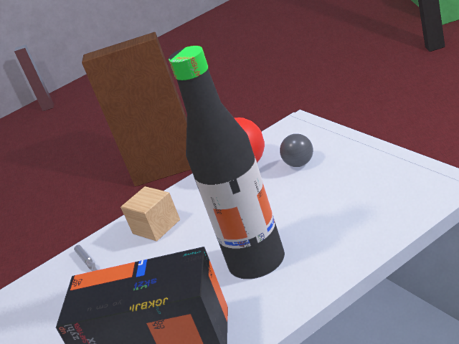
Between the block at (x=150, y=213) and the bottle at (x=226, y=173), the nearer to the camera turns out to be the bottle.
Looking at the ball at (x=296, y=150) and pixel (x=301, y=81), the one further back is pixel (x=301, y=81).
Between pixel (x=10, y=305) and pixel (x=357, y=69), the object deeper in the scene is pixel (x=357, y=69).
